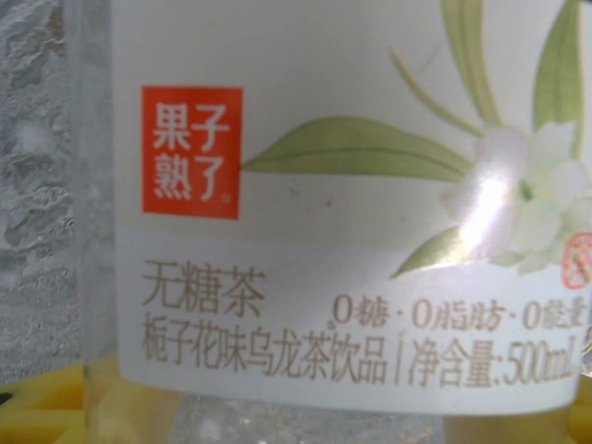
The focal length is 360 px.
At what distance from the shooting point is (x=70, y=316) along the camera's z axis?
0.18 m

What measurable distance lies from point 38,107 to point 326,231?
0.21 metres

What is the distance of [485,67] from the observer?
0.142 feet

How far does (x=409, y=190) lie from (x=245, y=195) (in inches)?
0.79

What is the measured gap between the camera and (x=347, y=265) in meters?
0.04

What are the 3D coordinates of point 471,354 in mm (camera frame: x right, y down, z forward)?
(22, 17, 47)

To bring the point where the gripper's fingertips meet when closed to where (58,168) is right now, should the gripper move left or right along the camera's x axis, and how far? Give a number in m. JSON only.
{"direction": "left", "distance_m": 0.124}

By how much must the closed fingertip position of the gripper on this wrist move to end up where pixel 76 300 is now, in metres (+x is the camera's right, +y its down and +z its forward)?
(-0.111, 0.003, 0.083)

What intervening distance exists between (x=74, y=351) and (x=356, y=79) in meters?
0.19

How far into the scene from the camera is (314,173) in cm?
4.4

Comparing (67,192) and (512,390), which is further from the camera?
(67,192)

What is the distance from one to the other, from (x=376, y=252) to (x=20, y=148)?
0.21 m

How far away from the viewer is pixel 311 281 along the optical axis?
0.04 m

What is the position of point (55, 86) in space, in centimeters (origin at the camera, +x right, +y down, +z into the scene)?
(-12.7, -7.1, 18.7)

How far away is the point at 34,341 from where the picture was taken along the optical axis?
0.579 feet

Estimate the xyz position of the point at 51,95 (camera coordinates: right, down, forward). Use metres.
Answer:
(-0.130, -0.066, 0.186)

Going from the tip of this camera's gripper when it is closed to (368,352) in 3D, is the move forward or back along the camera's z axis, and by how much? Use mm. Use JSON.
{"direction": "back", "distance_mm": 47}

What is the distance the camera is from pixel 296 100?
0.04 m

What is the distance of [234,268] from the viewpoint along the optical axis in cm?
4.6

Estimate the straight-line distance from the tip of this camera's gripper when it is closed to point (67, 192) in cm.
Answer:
15.6

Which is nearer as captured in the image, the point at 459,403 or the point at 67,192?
the point at 459,403

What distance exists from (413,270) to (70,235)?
0.18 metres

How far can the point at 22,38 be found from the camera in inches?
7.52
